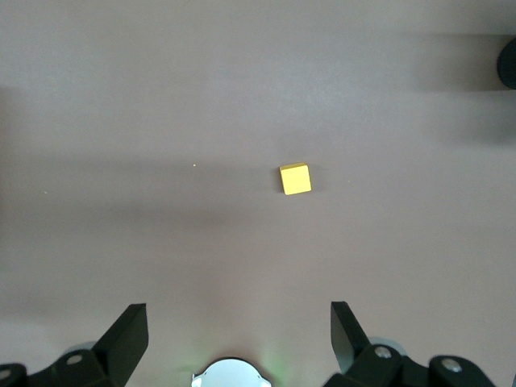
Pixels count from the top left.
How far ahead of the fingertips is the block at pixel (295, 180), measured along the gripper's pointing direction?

around 42.1 centimeters

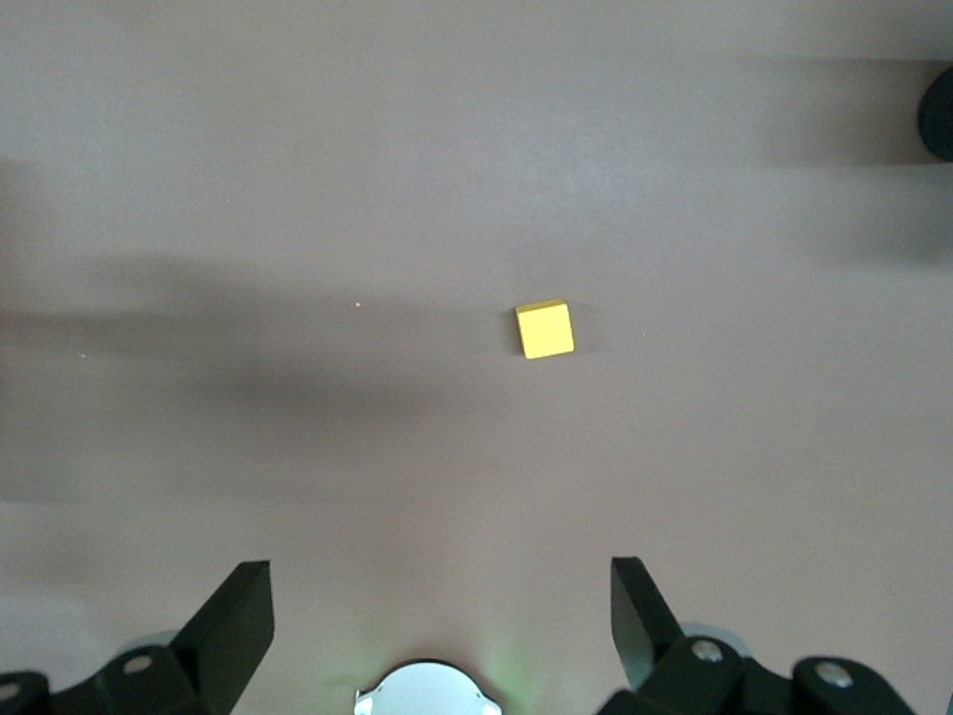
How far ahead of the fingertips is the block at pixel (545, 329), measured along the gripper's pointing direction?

around 42.0 centimeters

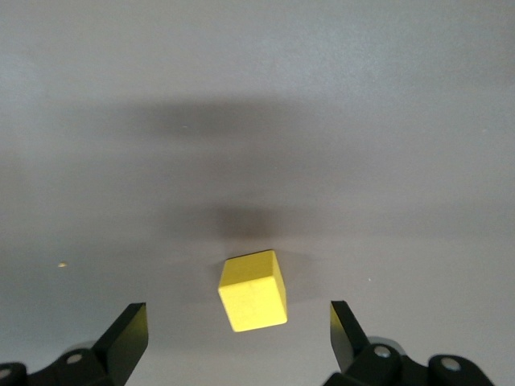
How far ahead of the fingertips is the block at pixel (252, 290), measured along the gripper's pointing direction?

around 9.4 centimeters

